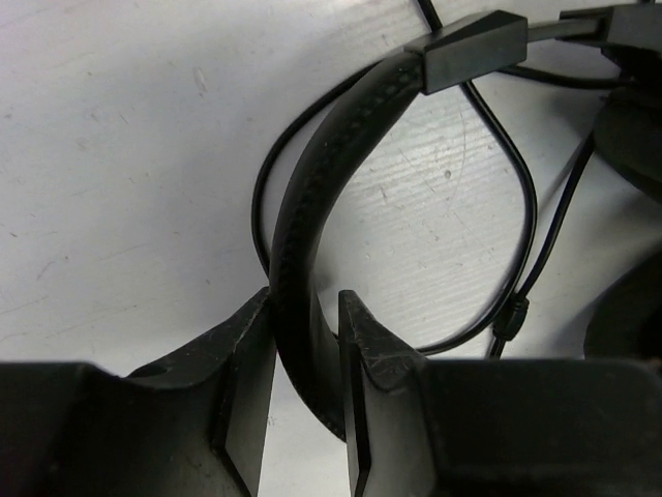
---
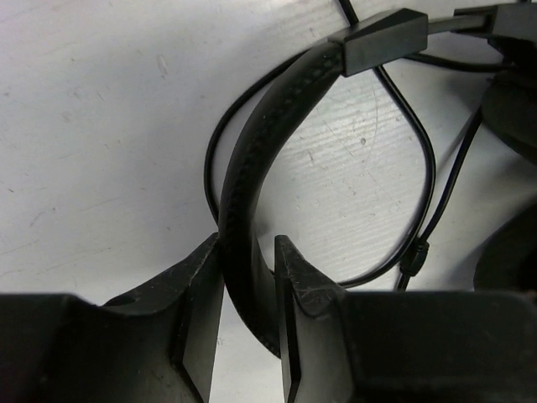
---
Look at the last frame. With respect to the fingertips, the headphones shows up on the right side of the frame.
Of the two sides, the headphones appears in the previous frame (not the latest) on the right.
